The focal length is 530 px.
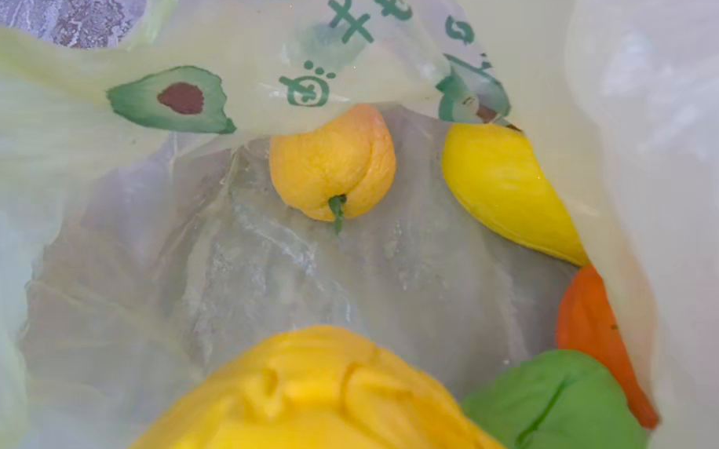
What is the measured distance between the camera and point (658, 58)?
103mm

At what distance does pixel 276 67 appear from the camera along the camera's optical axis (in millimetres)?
194

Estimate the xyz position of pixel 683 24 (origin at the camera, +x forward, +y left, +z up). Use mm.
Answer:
(100, -57, 34)

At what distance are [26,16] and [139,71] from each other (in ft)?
0.82

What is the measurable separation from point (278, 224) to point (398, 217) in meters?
0.07

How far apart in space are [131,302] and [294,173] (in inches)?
4.14

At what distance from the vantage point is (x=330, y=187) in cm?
25.6

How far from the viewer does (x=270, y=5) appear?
0.588ft

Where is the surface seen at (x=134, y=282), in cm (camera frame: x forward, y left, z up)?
(26.7, 11.9, -2.8)

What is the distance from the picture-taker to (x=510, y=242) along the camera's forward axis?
0.32 metres

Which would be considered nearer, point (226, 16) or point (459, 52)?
point (226, 16)

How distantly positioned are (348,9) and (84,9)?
0.25m

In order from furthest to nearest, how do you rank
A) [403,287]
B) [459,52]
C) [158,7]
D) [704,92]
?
1. [403,287]
2. [459,52]
3. [158,7]
4. [704,92]

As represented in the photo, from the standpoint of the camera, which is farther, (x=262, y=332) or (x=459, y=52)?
(x=262, y=332)

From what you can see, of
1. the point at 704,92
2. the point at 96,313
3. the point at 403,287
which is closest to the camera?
the point at 704,92

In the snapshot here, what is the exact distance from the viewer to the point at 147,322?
10.24 inches

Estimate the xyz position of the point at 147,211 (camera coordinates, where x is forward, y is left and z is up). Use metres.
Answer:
(0.285, 0.120, 0.007)

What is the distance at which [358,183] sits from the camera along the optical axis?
262 millimetres

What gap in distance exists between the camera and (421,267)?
11.81 inches

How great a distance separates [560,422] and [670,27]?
155 mm

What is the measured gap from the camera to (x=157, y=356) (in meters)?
0.25

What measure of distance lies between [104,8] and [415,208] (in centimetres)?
24.9

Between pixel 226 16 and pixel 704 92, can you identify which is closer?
pixel 704 92
